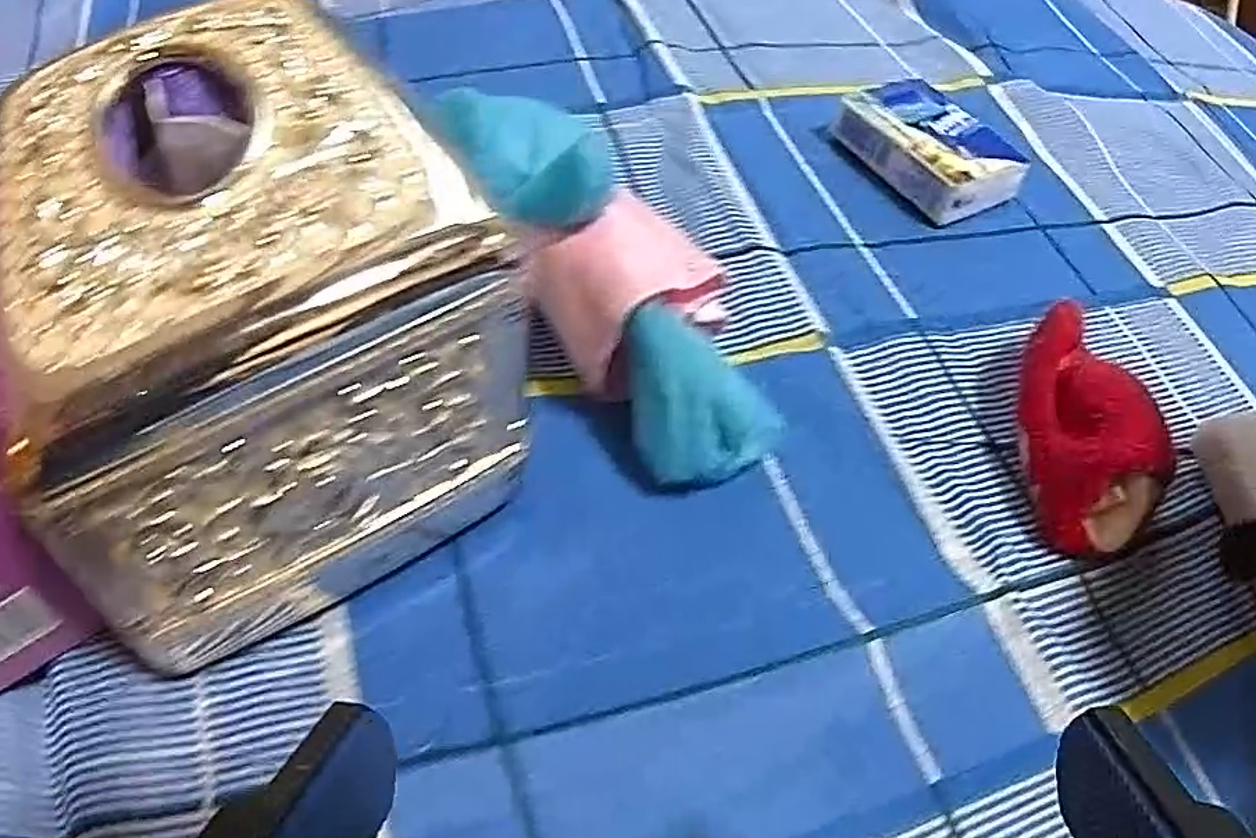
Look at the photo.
[INFO] length (the teal sock at pixel (703, 420)): 1.9 in.
[INFO] the teal sock at pixel (703, 420)_width: 1.3 in.
[INFO] viewer distance to the teal sock at pixel (703, 420): 9.0 in.
[INFO] the ornate silver tissue box camera depth: 5.4 in.
[INFO] line length the teal sock at pixel (703, 420) to the ornate silver tissue box at pixel (248, 314): 4.9 in.
